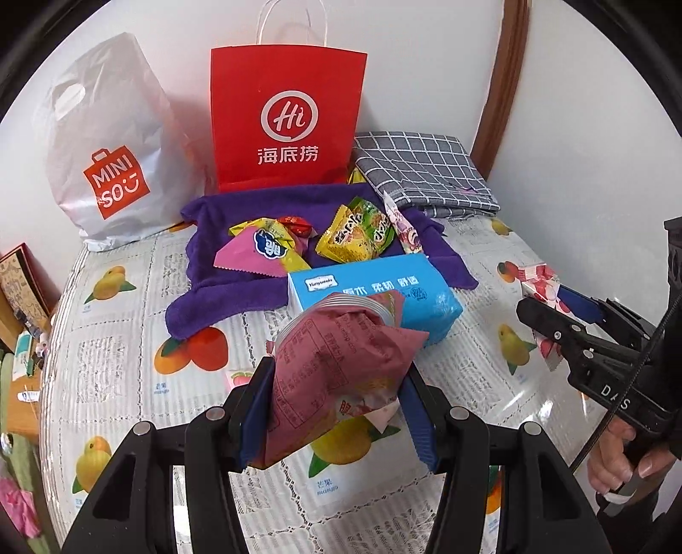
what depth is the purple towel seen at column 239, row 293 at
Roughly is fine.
10 in
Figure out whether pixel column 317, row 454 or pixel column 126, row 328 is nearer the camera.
pixel column 317, row 454
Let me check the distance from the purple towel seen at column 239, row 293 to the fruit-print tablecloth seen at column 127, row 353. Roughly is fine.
6 in
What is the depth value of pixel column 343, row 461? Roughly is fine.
7 in
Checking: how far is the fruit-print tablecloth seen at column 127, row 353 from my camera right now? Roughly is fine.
8 in
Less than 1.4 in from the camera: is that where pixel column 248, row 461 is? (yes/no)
no
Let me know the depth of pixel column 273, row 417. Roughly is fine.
4 in
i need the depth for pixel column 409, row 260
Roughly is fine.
11 in
